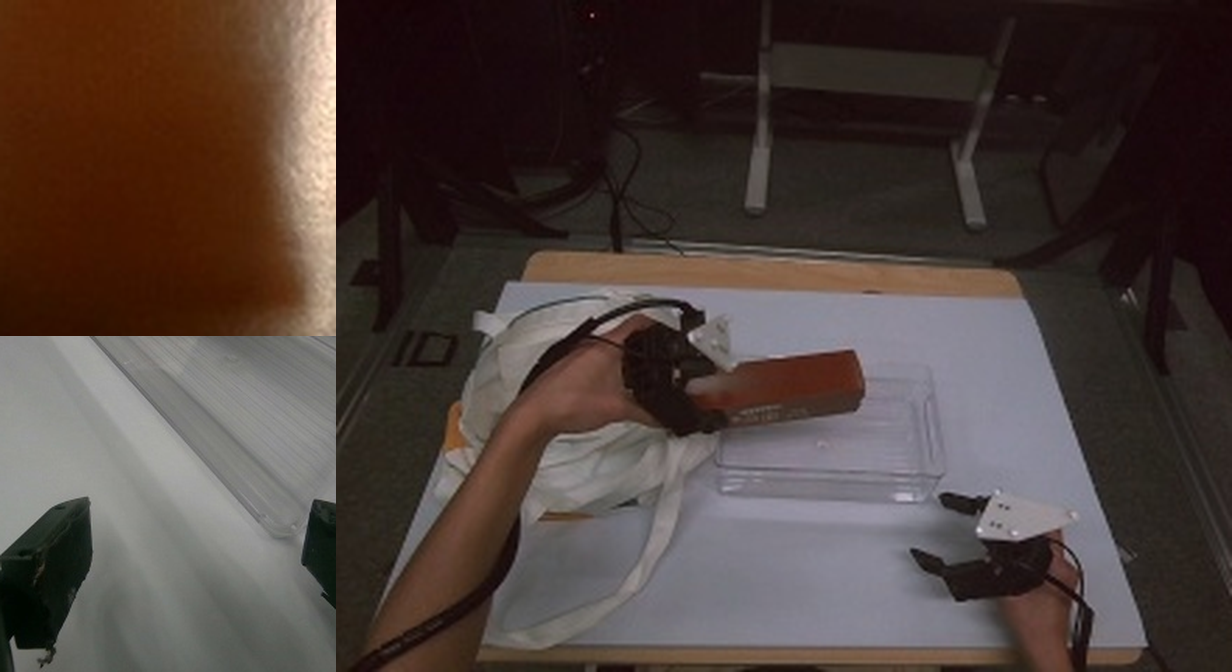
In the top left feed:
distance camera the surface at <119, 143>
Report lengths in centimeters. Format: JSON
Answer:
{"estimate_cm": 7.1}
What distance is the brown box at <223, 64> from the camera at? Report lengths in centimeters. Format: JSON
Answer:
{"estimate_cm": 7.2}
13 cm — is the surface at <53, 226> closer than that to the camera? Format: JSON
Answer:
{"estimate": true}
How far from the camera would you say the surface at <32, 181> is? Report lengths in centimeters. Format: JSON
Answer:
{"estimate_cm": 7.0}
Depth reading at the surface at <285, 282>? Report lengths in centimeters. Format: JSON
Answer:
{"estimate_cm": 7.2}
